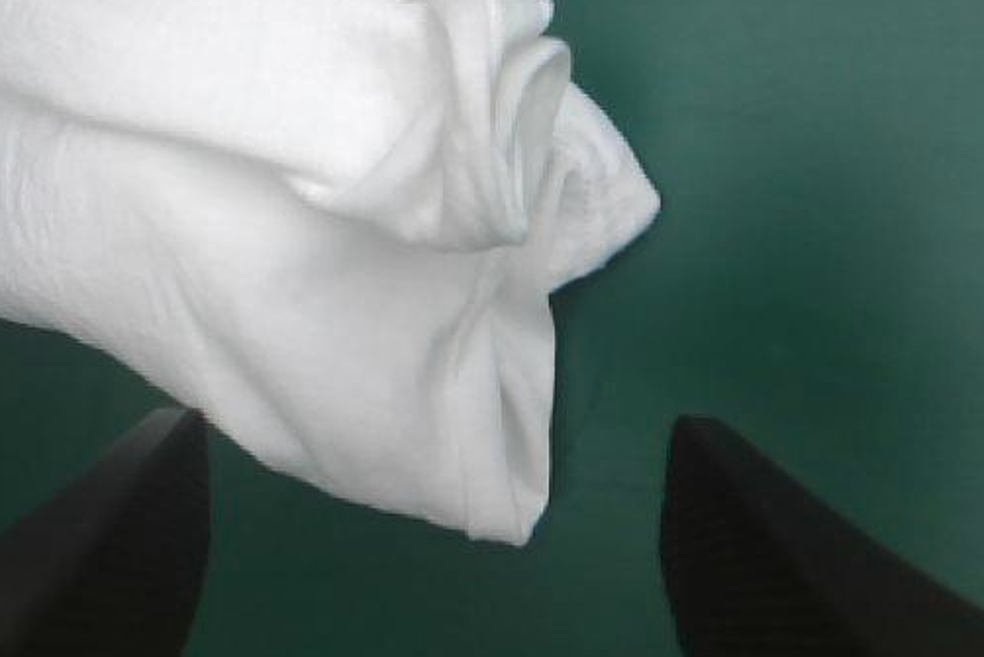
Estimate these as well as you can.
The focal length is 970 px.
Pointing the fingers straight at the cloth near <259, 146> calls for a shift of 1.2 in left and 1.0 in up.
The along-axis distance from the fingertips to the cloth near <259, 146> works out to 2.5 in.
